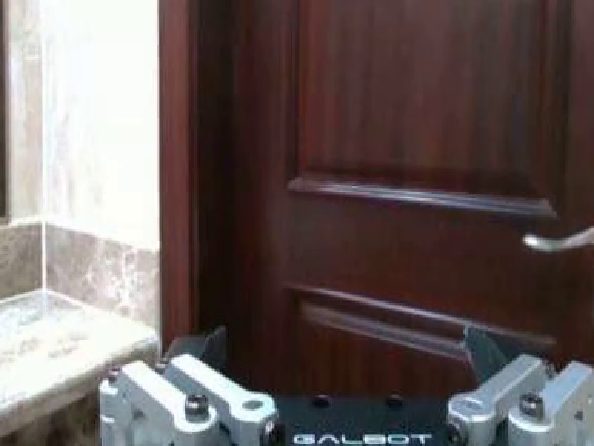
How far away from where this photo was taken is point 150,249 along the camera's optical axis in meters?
0.916

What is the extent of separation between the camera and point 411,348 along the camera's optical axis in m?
0.776

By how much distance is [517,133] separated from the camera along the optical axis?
660 mm

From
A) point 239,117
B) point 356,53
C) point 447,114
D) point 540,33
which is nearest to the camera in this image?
point 540,33

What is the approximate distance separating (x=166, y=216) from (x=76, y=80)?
345 mm

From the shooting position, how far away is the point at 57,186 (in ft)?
3.536

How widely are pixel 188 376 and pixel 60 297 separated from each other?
39.77 inches

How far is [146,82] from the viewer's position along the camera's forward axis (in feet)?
3.028

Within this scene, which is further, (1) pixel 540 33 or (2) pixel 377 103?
(2) pixel 377 103

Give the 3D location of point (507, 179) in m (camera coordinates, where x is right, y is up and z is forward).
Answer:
(0.290, 0.045, 0.674)

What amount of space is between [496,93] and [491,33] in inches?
2.46

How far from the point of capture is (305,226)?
0.861 meters

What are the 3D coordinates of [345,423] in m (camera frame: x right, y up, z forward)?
(0.014, -0.041, 0.140)

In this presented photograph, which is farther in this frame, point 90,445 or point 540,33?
point 90,445

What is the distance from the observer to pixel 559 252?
25.40 inches

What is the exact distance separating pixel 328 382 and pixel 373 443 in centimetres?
74.6

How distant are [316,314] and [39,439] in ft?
1.436

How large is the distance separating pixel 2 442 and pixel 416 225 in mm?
625

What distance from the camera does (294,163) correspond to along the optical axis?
0.863 metres

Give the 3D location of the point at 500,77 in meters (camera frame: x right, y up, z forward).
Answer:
(0.280, 0.149, 0.665)

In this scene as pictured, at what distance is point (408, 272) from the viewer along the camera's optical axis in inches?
30.17

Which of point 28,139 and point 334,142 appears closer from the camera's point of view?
point 334,142

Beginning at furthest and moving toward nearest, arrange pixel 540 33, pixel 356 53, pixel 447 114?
1. pixel 356 53
2. pixel 447 114
3. pixel 540 33
